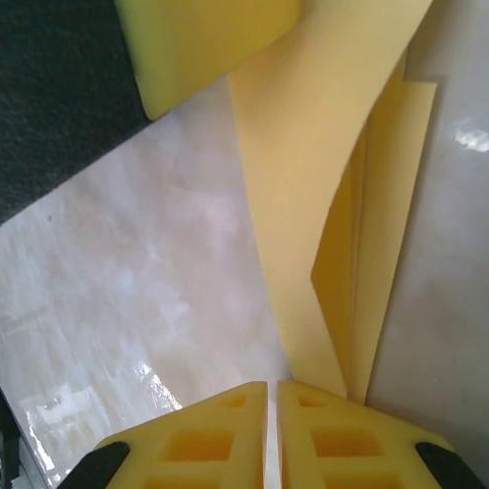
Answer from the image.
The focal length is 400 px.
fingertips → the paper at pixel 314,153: 57 mm.
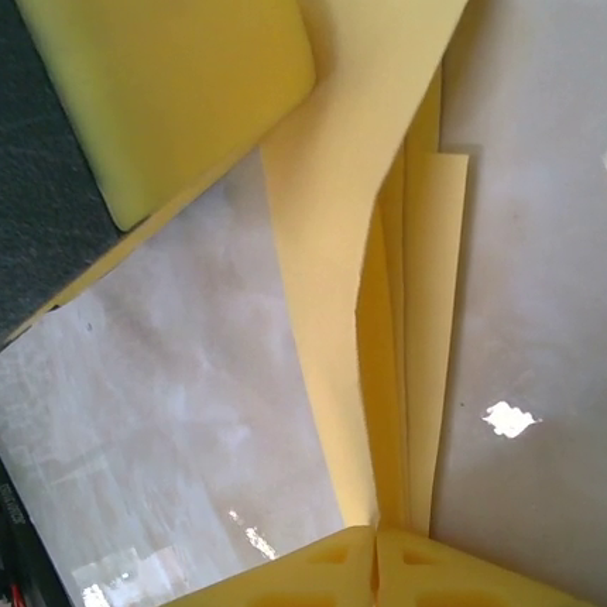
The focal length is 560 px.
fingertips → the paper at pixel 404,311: 42 mm.
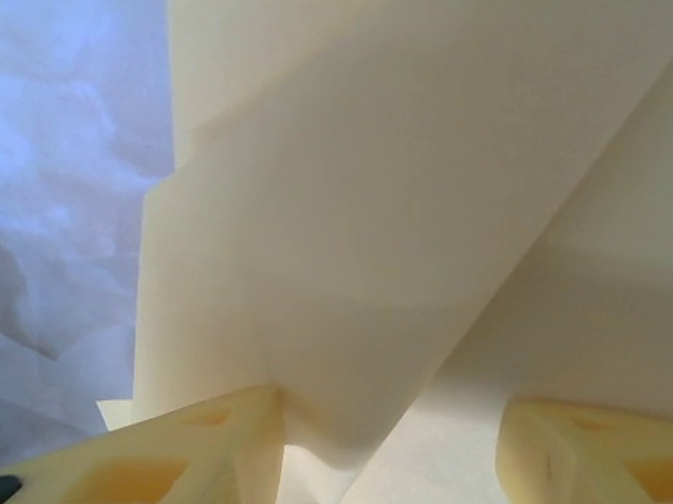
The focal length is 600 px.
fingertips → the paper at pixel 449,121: 49 mm.
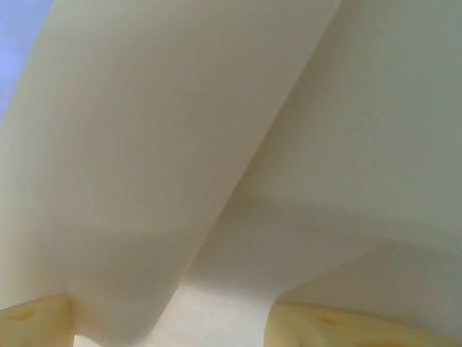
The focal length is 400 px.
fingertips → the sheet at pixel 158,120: 46 mm.
